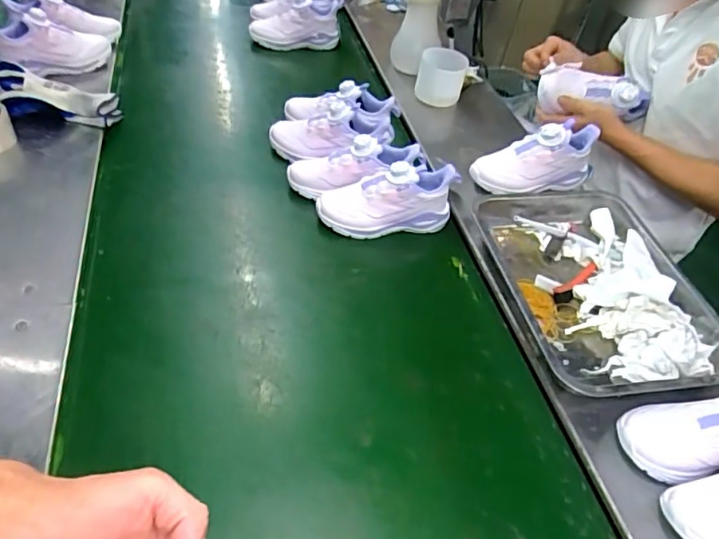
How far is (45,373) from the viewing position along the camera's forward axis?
61.0 cm

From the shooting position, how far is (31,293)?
694mm

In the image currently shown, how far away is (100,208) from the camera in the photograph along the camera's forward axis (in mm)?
863

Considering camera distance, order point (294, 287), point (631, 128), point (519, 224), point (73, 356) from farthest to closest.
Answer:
point (631, 128)
point (519, 224)
point (294, 287)
point (73, 356)

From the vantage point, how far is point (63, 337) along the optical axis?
65.2 cm

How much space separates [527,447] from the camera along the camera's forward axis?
642mm

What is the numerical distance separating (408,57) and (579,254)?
2.054ft

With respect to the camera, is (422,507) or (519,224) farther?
(519,224)

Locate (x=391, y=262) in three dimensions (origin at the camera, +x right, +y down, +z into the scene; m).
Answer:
(0.050, -0.011, 0.873)

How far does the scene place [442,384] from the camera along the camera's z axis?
2.256 ft

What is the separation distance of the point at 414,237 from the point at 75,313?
1.712 ft

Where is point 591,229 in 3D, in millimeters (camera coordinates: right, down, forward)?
(369, -64, 886)

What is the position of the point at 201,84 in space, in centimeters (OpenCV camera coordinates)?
(-36.6, -42.9, 124.1)

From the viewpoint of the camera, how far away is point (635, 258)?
0.798m

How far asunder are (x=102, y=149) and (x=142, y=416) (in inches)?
22.74

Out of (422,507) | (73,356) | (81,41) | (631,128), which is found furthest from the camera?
(81,41)

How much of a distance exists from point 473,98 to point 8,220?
93.1 centimetres

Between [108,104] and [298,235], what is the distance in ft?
1.501

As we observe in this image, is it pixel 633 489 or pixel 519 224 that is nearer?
pixel 633 489

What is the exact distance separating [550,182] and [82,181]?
2.539 feet

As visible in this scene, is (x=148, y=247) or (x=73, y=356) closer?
(x=73, y=356)

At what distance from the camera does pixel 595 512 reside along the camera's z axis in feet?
1.965

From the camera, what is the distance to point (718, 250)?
7.093 feet
